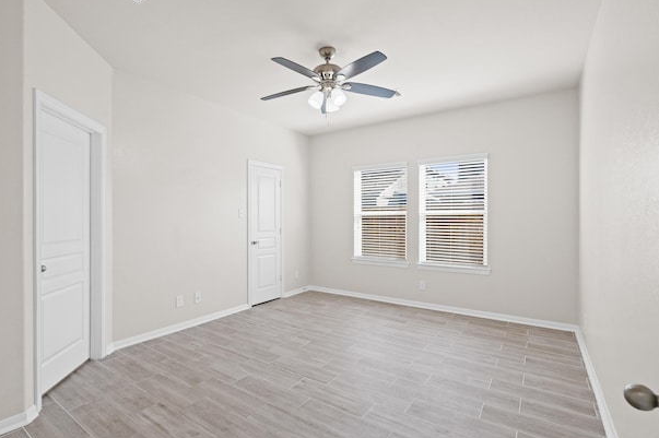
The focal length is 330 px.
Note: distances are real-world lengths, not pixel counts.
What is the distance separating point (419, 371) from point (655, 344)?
6.47 ft

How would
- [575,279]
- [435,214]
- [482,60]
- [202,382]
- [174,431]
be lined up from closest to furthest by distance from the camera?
[174,431] < [202,382] < [482,60] < [575,279] < [435,214]

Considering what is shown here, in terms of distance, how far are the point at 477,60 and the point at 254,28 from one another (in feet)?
7.17

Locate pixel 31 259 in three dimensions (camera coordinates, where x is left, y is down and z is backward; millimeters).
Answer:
(2096, 284, -2278)

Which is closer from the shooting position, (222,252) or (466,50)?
(466,50)

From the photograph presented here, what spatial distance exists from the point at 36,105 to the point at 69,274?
1442mm

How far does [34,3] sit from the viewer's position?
90.1 inches

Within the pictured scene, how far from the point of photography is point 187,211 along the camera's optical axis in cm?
417

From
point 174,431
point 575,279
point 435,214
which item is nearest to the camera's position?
point 174,431

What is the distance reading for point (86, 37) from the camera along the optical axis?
2.85 m

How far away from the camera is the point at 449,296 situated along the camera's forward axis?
190 inches

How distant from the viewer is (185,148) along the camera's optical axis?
13.6 feet

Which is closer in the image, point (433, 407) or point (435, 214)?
point (433, 407)

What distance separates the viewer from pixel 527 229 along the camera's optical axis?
4284mm

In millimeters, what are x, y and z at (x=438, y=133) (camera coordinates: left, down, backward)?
(-1636, -1275, -4932)

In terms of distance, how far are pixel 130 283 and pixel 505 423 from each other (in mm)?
3685

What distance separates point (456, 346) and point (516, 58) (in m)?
3.01

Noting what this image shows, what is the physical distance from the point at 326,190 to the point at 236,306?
260cm

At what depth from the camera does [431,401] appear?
2.49 m

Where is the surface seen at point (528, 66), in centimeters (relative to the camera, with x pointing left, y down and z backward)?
(-206, -159, -343)

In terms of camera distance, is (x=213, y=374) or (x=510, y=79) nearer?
(x=213, y=374)

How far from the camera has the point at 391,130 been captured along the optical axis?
5.38m

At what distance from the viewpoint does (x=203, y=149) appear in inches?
173
